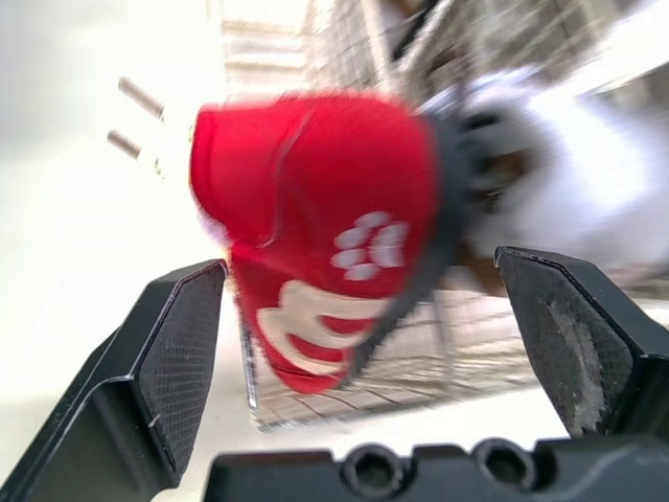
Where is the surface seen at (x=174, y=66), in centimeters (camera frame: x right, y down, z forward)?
(-11.6, -13.5, 29.6)

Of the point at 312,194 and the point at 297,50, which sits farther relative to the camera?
the point at 297,50

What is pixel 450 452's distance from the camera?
0.055 metres

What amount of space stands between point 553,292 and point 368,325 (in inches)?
1.98

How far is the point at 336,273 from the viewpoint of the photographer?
10.0 cm

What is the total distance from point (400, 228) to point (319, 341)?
0.047m

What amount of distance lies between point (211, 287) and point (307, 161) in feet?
0.139

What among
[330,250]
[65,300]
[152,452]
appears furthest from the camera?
[65,300]

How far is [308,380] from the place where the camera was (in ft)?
0.446

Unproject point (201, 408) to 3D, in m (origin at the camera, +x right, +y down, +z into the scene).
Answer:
(-0.028, 0.033, 0.085)

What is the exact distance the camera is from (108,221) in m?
0.257

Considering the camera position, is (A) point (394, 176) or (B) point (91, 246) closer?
(A) point (394, 176)

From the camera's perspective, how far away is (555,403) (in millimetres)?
82

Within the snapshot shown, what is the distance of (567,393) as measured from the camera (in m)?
0.077

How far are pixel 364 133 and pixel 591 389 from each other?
2.53 inches

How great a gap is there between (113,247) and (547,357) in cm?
25.0

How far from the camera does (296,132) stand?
0.086m

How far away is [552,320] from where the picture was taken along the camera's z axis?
0.265 ft

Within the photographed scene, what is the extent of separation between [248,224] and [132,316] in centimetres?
3.2

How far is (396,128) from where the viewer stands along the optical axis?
0.290 feet

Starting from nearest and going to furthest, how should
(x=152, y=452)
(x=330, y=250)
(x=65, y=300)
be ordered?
(x=152, y=452) → (x=330, y=250) → (x=65, y=300)

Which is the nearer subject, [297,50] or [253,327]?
[253,327]

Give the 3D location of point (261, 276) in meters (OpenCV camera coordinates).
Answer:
(-0.019, 0.006, 0.107)
